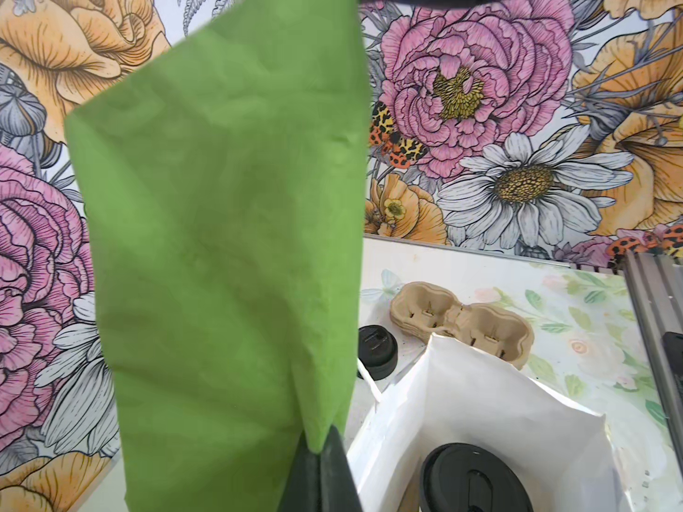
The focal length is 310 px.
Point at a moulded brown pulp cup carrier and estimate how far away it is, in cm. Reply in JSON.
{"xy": [429, 311], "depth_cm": 58.3}
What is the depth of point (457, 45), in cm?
58.6
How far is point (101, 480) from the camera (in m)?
0.49
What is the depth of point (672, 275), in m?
0.59
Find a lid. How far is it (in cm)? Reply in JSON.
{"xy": [476, 503], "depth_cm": 24.9}
